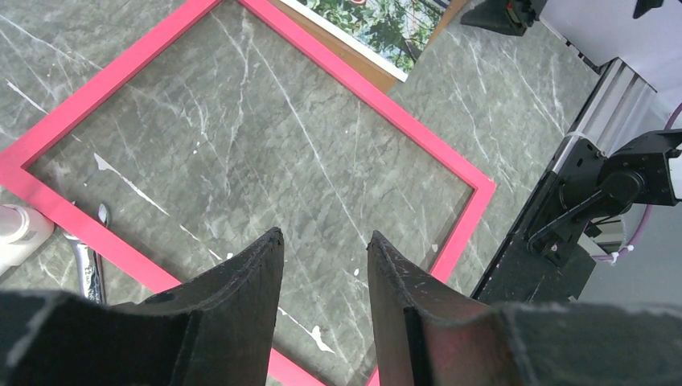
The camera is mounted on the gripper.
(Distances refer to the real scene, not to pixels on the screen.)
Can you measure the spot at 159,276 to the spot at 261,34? 30.7cm
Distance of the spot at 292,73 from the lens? 43.4cm
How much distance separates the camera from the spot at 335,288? 39.4cm
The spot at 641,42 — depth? 55.5cm
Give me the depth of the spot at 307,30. 44.6cm
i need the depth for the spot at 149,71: 39.0cm
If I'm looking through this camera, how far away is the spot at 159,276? 33.3cm
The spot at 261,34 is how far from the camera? 43.4cm
